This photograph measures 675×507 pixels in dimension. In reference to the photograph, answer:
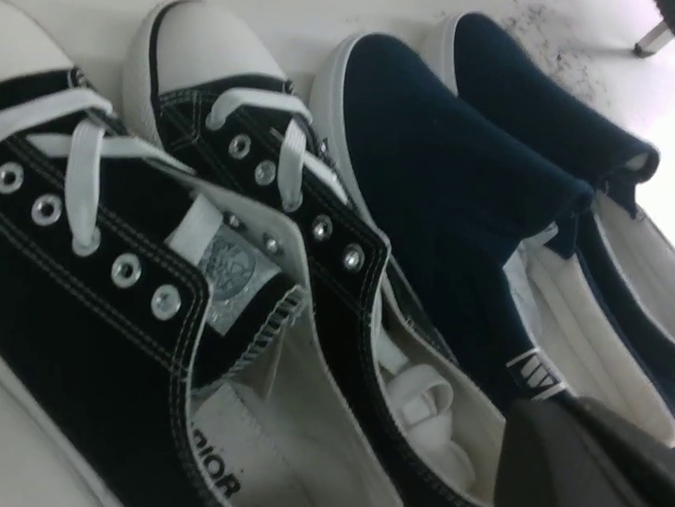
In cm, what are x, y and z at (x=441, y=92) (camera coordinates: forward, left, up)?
(38.7, -5.3, 8.3)

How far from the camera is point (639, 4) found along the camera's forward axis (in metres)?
0.745

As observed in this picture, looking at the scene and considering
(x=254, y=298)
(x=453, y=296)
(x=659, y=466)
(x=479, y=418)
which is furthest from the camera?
(x=453, y=296)

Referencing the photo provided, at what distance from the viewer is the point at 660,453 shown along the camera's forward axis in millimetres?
104

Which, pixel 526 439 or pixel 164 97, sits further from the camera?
pixel 164 97

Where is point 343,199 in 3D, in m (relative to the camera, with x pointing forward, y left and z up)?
(0.274, -0.002, 0.020)

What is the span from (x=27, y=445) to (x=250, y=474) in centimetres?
8.1

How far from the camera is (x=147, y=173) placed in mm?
246

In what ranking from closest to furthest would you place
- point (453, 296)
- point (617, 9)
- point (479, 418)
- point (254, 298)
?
point (254, 298) → point (479, 418) → point (453, 296) → point (617, 9)

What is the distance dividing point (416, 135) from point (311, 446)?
0.586ft

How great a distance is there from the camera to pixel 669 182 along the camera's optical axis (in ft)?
1.970

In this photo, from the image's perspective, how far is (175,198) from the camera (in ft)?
0.793

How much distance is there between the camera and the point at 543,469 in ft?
0.326

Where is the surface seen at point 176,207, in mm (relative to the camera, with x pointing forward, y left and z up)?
(240, 54, 15)

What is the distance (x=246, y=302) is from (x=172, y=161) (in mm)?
59

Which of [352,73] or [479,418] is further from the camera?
[352,73]

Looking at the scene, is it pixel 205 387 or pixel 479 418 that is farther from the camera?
pixel 479 418

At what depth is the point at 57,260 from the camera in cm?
23.1

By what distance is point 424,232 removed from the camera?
35.5cm

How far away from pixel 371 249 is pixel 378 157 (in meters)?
0.126

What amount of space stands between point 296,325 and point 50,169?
3.83 inches

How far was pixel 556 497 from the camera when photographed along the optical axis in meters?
0.093

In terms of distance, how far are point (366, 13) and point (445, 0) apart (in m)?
0.090
